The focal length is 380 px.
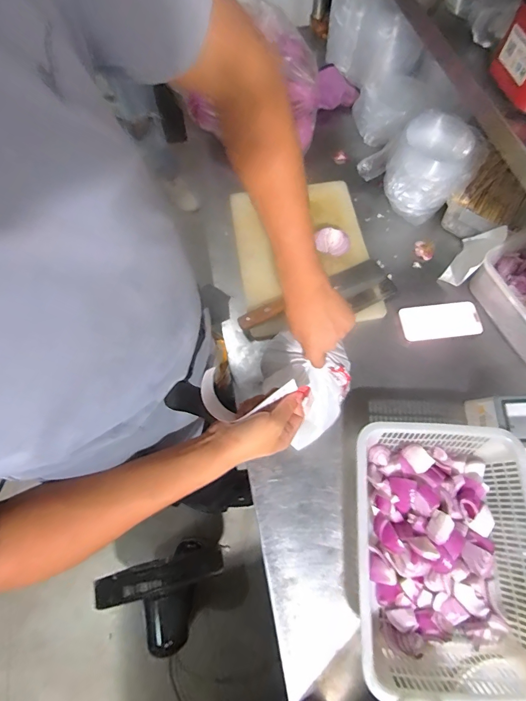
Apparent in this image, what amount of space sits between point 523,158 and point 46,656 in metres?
1.741

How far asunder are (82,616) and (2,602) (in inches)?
11.52

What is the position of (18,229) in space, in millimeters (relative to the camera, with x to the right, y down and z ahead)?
(-127, -65, 205)

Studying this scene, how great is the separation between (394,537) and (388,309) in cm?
40.5

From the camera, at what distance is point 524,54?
466mm

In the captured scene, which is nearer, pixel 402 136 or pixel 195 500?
pixel 402 136

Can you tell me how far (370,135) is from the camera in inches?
34.92

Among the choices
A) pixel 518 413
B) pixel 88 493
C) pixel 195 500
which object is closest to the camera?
pixel 88 493

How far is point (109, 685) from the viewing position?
1.172 m

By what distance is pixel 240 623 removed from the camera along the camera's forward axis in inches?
46.44

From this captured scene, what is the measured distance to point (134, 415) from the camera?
0.390 meters

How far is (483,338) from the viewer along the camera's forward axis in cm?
72.4

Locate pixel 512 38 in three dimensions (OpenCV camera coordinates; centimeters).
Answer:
(34.5, -43.3, 47.2)

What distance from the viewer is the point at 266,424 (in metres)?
0.471

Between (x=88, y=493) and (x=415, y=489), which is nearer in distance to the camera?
(x=88, y=493)

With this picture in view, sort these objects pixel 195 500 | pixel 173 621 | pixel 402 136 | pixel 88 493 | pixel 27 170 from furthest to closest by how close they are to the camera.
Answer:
pixel 173 621 → pixel 195 500 → pixel 402 136 → pixel 88 493 → pixel 27 170

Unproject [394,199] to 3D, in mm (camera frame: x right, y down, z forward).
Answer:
(285, -328, 779)

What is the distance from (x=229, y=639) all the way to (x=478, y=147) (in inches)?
56.00

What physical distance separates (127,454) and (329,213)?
644 millimetres

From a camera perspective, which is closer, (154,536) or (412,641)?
(412,641)

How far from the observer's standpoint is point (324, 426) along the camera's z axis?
59.3 centimetres

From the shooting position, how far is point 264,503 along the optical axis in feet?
2.121

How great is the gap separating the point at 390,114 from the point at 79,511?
94.7 centimetres
